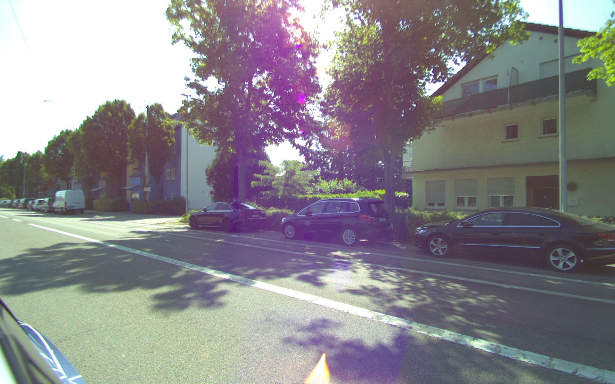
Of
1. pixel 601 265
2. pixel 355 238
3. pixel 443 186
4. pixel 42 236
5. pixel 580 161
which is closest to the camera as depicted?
pixel 601 265

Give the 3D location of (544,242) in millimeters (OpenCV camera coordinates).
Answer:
(5534, 1139, 7323)

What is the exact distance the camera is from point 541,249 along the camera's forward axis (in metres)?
7.38

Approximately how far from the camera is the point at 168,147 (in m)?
31.6

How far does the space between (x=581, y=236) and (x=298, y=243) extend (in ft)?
26.3

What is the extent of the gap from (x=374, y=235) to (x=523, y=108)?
1112cm

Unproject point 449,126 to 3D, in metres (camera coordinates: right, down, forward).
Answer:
(8.71, -3.70, 18.95)

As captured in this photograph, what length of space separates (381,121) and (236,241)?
6986mm

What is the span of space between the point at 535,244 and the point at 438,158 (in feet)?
41.8

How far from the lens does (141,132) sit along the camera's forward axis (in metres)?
32.6

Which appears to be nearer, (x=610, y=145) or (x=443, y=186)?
(x=610, y=145)

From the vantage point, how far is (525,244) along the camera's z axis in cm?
754

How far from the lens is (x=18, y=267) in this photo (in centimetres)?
676

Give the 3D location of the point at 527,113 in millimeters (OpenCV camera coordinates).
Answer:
(11246, -3761, 15980)

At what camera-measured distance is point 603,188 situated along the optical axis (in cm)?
1382

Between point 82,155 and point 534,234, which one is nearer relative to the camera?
point 534,234

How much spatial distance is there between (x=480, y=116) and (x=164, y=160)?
2777cm

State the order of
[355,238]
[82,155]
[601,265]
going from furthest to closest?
1. [82,155]
2. [355,238]
3. [601,265]

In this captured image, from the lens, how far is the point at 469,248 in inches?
324

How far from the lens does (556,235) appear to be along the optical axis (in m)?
7.08

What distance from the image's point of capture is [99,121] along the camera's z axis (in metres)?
37.7

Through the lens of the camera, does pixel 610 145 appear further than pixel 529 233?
Yes

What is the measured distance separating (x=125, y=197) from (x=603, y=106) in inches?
1926
